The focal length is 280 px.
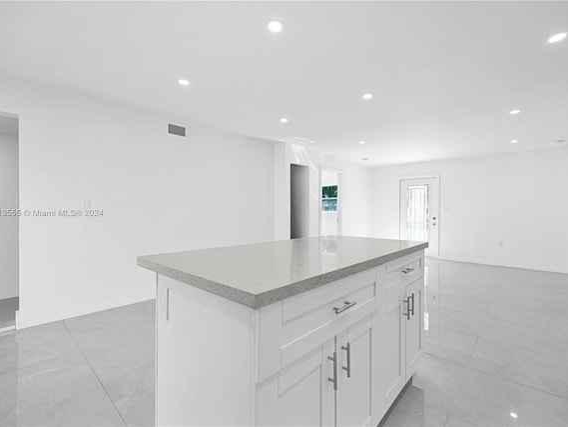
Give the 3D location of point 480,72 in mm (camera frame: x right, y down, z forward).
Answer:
(1855, -1324, 2598)

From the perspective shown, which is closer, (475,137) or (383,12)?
(383,12)

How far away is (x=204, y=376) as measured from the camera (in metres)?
1.02

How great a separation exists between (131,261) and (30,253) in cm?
96

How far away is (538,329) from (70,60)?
508cm

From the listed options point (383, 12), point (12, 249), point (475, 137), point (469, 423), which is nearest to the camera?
point (469, 423)

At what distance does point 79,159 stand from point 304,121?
2.86m

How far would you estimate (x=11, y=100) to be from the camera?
116 inches

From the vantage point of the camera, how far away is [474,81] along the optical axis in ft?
9.12

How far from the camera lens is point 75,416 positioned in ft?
5.47

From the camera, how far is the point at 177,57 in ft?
8.11

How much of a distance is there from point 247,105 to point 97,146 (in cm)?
184

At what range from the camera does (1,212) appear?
3702mm

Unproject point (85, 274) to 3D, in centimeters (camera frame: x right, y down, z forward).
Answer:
(-227, 70, 335)

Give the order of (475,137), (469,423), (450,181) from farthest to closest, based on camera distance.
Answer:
(450,181) > (475,137) > (469,423)

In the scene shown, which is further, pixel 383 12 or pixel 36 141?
pixel 36 141

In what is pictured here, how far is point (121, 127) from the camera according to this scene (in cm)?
362

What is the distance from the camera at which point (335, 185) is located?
7273 millimetres

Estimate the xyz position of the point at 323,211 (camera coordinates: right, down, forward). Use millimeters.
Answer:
(1056, -49, 7355)

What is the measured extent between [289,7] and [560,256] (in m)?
6.71

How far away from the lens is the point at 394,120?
158 inches

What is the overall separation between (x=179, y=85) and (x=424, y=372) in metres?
3.43
